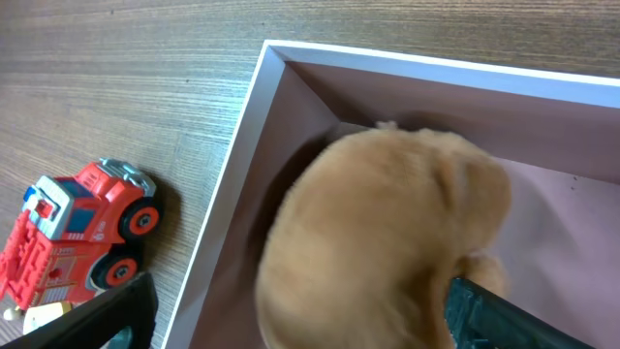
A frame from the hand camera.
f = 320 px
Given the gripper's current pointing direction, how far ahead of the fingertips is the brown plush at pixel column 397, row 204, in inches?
0.8 inches forward.
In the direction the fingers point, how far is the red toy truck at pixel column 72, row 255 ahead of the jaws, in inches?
3.3 inches more.
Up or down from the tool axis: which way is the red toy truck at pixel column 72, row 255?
Shift down.
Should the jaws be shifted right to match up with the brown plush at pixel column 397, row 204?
yes
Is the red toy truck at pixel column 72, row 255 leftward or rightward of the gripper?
Should be left.
